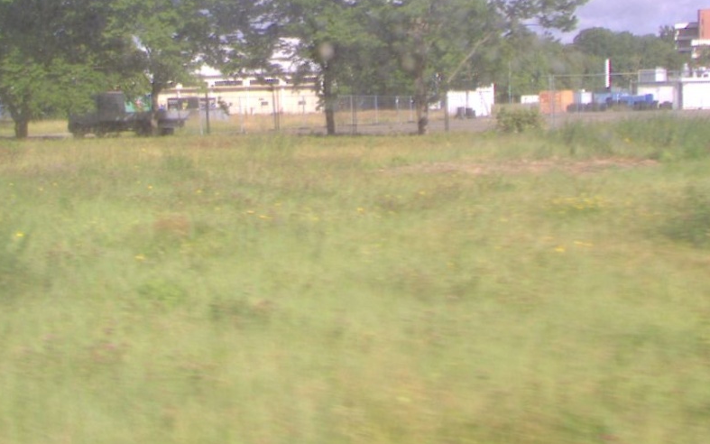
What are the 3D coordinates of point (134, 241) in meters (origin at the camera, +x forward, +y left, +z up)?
(8.31, 2.10, -0.19)

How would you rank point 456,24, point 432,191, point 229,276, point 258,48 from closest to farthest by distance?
point 229,276 → point 432,191 → point 456,24 → point 258,48

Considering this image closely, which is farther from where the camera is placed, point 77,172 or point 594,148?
point 594,148

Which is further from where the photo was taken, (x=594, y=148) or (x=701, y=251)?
(x=594, y=148)

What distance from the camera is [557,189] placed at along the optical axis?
12.6 metres

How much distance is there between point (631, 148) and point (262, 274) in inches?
566

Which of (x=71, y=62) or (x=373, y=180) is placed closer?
(x=373, y=180)

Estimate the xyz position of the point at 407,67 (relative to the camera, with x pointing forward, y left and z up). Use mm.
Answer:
(29126, -1670, 4891)

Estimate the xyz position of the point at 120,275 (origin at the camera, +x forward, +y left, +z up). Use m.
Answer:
(7.11, 1.91, -0.43)

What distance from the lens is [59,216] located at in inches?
388

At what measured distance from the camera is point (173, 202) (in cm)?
1184

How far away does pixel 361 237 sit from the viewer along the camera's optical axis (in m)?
9.13

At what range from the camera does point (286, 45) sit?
3064cm

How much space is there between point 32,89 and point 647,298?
27.2 metres

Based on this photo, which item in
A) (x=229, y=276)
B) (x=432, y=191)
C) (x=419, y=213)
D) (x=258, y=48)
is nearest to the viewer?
(x=229, y=276)

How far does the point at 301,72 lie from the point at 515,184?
47.3 ft

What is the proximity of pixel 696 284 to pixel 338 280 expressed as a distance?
2778 millimetres

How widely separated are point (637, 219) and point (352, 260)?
4207 millimetres

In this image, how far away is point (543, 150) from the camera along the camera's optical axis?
20144mm

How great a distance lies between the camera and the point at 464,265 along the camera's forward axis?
761 cm

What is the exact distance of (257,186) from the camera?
13.2 metres

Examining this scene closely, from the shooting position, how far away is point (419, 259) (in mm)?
8074

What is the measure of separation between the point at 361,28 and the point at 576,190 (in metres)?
12.0
